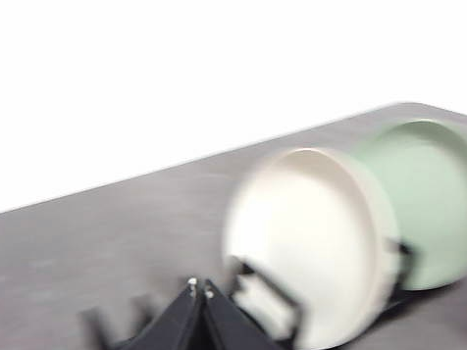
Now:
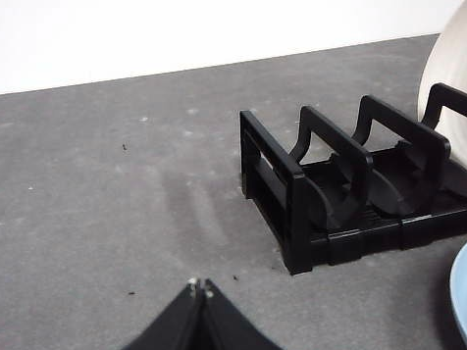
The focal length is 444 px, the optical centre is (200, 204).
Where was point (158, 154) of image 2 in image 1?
[12, 331]
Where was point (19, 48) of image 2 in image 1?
out of view
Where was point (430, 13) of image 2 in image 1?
[242, 128]
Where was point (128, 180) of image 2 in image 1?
out of view
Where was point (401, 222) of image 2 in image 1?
out of view
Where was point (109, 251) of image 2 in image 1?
out of view
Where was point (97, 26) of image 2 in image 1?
out of view
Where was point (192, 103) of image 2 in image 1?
[43, 252]
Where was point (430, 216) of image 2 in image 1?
out of view
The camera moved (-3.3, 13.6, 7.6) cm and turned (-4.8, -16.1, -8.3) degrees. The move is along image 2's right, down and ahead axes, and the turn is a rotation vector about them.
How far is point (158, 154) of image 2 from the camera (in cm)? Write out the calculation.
In image 1: (12, 331)
Lens distortion: small
With the camera's turn undone = (12, 331) rotated by (4.8, 16.1, 8.3) degrees = (136, 266)
Disparity in y = 266 - 154 = 112 px
Pixels from centre = 266 - 204 = 62 px
Depth = (focal length * move down - pixels from centre * move ahead) / disparity = (444 * 13.6 - 62 * 7.6) / 112 = (6038.4 - 471.2) / 112 = 5567.2 / 112 = 49.7 cm
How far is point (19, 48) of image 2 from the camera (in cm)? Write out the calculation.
In image 1: out of view, so can't triangulate
Depth by eye: about 71.8 cm
